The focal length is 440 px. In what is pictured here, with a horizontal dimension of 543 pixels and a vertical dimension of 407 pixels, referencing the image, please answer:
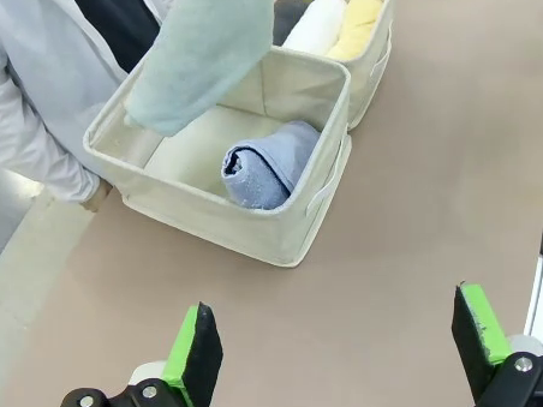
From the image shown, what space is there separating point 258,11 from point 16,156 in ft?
1.654

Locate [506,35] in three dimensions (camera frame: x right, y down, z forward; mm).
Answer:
(438, -311, 688)

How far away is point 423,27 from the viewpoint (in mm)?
715

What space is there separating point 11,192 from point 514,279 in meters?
1.984

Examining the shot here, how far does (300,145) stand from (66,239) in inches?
54.89

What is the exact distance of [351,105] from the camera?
55.9 centimetres

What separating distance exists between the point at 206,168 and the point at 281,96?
0.147 meters

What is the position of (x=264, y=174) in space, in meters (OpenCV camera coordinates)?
(-0.006, -0.027, 0.415)

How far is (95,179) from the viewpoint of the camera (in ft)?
2.658

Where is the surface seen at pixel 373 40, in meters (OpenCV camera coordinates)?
(0.131, -0.212, 0.527)

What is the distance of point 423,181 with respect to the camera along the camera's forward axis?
0.564 meters

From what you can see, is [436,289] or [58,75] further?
[58,75]

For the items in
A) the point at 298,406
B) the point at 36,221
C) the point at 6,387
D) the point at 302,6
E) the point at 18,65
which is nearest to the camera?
the point at 298,406

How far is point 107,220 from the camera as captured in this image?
1.954ft

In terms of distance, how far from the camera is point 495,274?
1.601 feet

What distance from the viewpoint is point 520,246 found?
49.9 centimetres

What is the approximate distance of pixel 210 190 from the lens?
0.593 metres

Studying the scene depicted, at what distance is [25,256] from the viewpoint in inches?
62.00

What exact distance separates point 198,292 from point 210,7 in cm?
33.5

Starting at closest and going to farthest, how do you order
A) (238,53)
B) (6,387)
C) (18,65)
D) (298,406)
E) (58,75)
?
(238,53) < (298,406) < (6,387) < (18,65) < (58,75)

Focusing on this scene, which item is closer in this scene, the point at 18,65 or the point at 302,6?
the point at 18,65

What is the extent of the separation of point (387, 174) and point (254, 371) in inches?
12.17

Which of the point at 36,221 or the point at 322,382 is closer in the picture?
the point at 322,382
